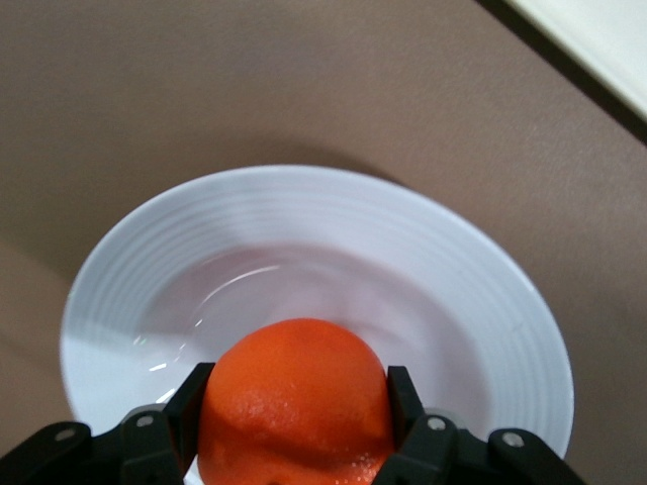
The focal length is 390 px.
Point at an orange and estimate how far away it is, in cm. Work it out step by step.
Location: (297, 413)
Endpoints: (203, 401), (387, 401)
Span in pixels = 387 − 203 = 184 px
Physical span ≈ 6.3 cm
Distance = focal length × physical span ÷ span in pixels = 390 × 6.3 ÷ 184 = 13.4 cm
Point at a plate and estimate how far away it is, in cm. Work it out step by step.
Location: (237, 252)
Endpoints: (70, 293), (552, 316)
Span in pixels = √((552 − 70)² + (316 − 293)²) = 483 px
Physical span ≈ 18.8 cm
Distance = focal length × physical span ÷ span in pixels = 390 × 18.8 ÷ 483 = 15.2 cm
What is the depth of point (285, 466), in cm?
11.8
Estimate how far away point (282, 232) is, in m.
0.156
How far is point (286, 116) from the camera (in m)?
0.155
